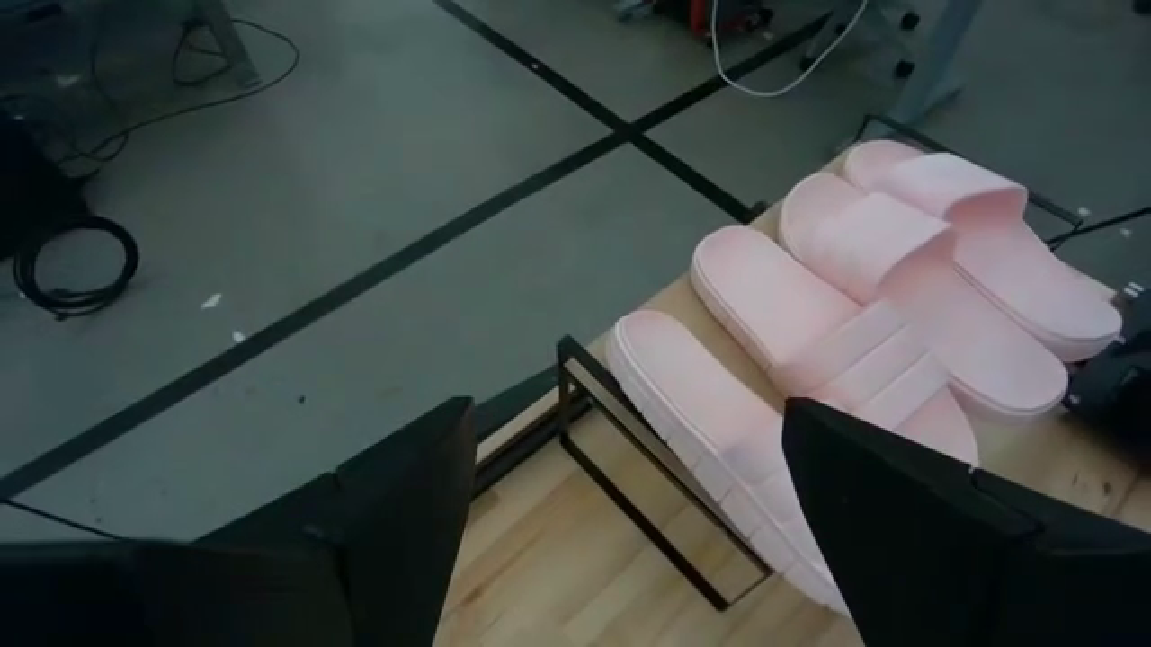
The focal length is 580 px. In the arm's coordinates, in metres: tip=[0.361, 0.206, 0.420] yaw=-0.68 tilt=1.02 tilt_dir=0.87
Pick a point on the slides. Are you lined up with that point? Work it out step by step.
Slides: pixel (864, 306)
Going straight down, the gripper lands: below the picture
Offset right in the picture ≈ 0.209 m
Offset up in the picture ≈ 0.230 m
Picture right, in the arm's axes = (cos(yaw), sin(yaw)) = (cos(-0.68), sin(-0.68)) = (0.778, -0.629)
Picture up, in the arm's axes = (-sin(yaw), cos(yaw)) = (0.629, 0.778)
Move = offset right × picture right + offset up × picture up = 0.209 × (0.778, -0.629) + 0.230 × (0.629, 0.778) = (0.307, 0.047) m
New position = tip + move = (0.361, 0.206) + (0.307, 0.047) = (0.668, 0.253) m
Distance to move = √(0.307² + 0.047²) = 0.311 m
Lined up (within 0.02 m)? 0.311 ≥ 0.02, so no
